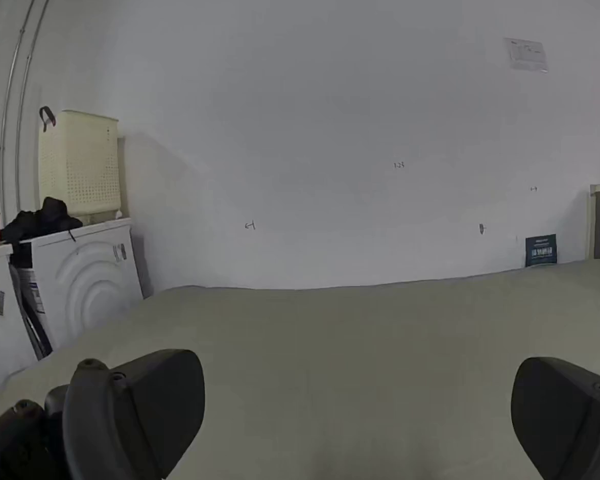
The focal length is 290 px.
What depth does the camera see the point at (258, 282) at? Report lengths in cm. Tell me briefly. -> Depth: 126.5 centimeters.
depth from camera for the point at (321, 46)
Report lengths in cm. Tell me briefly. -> 103.5 centimeters.
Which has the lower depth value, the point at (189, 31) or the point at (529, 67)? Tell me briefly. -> Pretty sure it's the point at (529, 67).
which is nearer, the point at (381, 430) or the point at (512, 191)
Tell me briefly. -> The point at (381, 430) is closest.
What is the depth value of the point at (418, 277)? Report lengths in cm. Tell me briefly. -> 110.6 centimeters.
